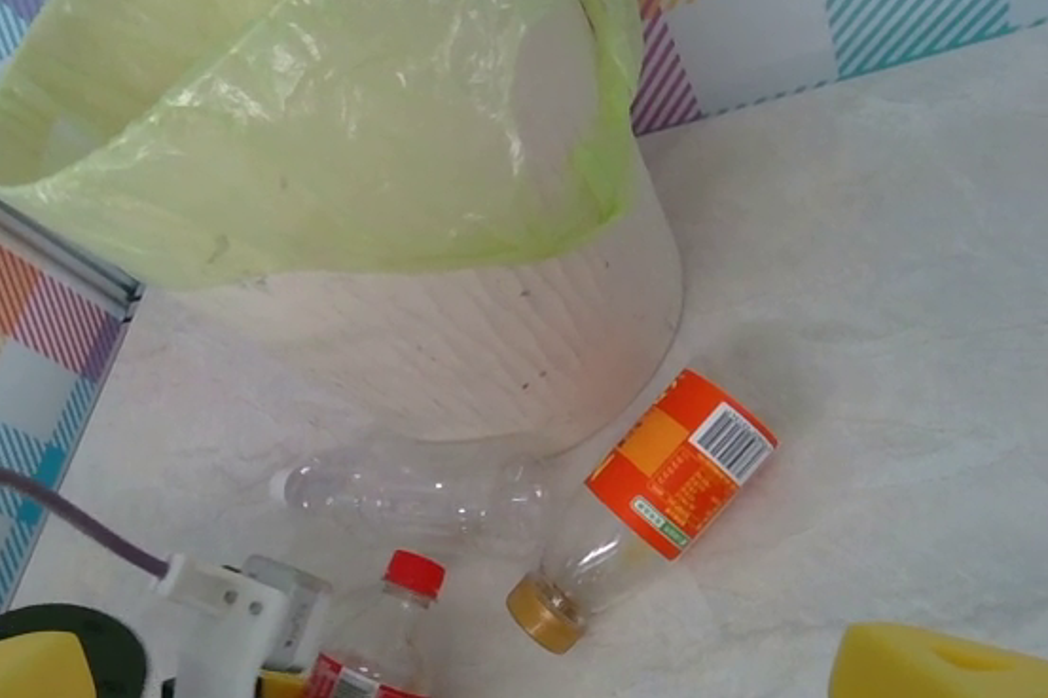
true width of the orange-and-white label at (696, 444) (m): 0.074
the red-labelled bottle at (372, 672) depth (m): 0.363
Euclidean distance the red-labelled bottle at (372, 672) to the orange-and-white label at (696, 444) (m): 0.189
